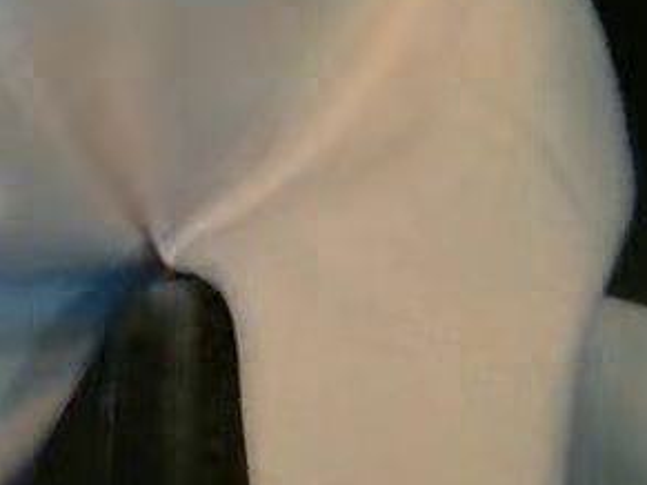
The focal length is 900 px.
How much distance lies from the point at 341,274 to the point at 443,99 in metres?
0.027

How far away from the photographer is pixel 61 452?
6.9 cm

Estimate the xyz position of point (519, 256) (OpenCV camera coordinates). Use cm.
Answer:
(1.7, 0.1, 8.3)

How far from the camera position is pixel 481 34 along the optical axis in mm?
103

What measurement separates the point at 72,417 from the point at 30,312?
0.021 meters

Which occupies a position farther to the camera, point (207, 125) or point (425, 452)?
point (207, 125)

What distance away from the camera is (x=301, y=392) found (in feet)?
0.240

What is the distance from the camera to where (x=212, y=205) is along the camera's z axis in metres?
0.096

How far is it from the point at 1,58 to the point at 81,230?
0.020 m

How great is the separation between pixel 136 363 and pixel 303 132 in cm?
3.7

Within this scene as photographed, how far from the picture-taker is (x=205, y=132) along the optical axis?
0.098 m

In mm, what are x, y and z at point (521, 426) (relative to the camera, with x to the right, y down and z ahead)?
(14, 13, 71)

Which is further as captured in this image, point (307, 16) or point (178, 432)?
point (307, 16)

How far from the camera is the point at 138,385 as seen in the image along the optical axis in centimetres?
7.0

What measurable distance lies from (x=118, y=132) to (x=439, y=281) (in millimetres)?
37

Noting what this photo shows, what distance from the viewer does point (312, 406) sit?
0.237 feet

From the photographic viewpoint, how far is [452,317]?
78 mm

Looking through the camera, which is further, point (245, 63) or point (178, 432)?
point (245, 63)

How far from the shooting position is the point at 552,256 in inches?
3.25

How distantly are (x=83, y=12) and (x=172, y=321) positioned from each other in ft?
0.129

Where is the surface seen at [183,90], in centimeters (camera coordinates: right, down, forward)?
(-1.6, -1.7, 9.8)
